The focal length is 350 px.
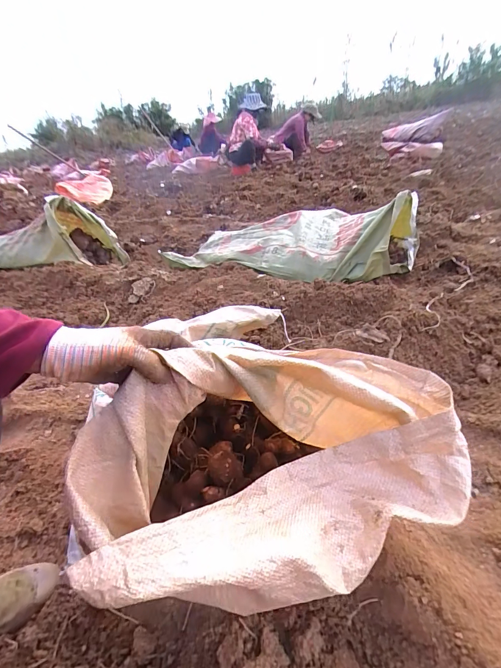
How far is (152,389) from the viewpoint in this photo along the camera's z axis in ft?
1.33

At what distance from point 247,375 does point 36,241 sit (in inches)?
63.52

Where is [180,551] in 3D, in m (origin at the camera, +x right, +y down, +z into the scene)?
(-0.070, 0.217, 0.351)

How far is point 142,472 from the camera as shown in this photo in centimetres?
39.4

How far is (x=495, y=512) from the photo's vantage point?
0.59 meters

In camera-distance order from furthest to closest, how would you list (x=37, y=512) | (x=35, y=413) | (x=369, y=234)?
(x=369, y=234)
(x=35, y=413)
(x=37, y=512)

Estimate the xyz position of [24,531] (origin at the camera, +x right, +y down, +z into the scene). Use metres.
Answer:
(-0.407, 0.355, 0.633)

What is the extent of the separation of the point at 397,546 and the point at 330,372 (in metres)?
0.25

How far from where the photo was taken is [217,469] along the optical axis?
564 mm

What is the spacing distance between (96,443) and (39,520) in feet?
1.32

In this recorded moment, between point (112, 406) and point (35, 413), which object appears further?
point (35, 413)

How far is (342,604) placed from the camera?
0.46 m

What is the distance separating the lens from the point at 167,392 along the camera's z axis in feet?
1.34

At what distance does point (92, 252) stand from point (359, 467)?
1.86 m

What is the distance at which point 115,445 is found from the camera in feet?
1.31

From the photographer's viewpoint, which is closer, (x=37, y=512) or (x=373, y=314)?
(x=37, y=512)

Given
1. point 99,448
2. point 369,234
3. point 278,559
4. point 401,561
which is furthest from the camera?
point 369,234

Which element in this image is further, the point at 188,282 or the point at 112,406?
the point at 188,282

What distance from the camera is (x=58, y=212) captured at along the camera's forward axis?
5.726 ft

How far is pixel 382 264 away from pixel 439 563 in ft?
3.21

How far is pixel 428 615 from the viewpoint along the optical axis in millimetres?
404

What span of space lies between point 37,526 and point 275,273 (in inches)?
39.67

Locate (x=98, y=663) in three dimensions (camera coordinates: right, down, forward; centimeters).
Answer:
(-20.3, 44.0, 47.0)
